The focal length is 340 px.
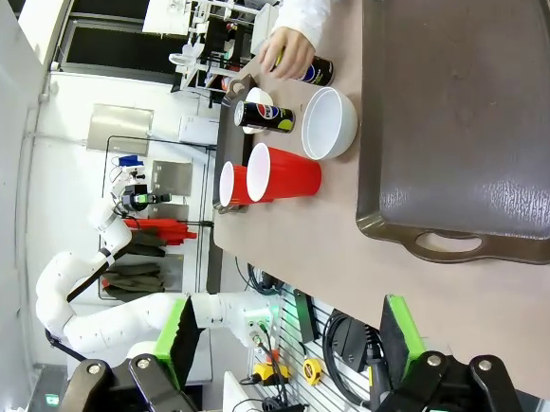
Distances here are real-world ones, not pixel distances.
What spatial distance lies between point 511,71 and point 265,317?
0.927 metres

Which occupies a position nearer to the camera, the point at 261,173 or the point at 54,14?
the point at 261,173

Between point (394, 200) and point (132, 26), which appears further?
point (132, 26)

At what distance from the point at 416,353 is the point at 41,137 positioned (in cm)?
463.3

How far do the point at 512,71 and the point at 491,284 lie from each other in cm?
21.0

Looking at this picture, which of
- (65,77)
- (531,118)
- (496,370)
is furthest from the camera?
(65,77)

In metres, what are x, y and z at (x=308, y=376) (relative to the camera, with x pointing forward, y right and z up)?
(0.805, 0.084, -0.436)

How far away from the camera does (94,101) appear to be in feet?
12.524

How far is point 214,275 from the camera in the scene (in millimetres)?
4459

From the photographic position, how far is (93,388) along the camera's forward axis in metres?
0.081

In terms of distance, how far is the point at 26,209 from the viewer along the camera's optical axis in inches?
135.03

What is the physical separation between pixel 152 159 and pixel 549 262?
4468 millimetres

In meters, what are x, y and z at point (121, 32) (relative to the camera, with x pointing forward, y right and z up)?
(3.866, -2.043, 2.300)

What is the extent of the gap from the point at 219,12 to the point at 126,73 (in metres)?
1.785

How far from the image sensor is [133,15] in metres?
3.883

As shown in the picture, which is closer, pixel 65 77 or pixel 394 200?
pixel 394 200

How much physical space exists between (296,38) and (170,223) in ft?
13.207

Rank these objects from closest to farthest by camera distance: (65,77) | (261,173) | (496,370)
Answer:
(496,370)
(261,173)
(65,77)

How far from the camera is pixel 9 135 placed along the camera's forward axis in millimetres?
2773

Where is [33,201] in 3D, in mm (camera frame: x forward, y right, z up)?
(3523, -2975, 61)

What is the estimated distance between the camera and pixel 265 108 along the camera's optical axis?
66.1 cm

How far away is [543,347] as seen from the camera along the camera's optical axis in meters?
0.217

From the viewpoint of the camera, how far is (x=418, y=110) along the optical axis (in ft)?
1.256
